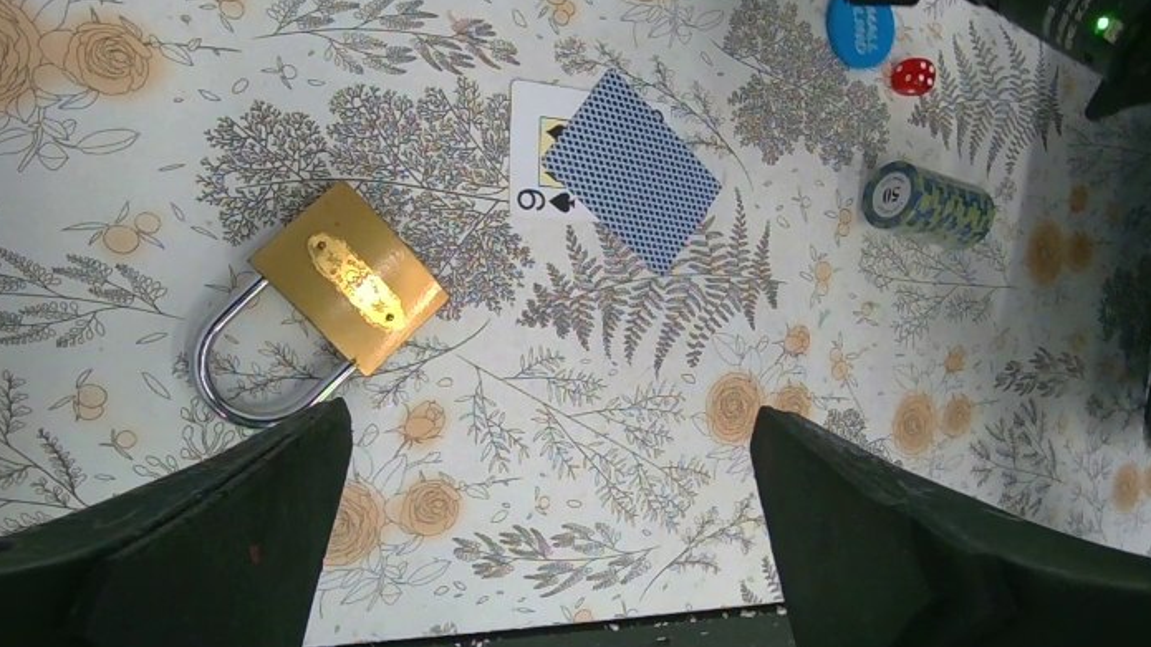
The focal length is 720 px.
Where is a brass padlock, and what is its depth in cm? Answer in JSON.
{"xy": [338, 262], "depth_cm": 28.4}
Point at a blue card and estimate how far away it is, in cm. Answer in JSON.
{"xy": [620, 158], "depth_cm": 35.4}
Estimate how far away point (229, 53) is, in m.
0.28
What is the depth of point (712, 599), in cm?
39.6
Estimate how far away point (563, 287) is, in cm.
34.6
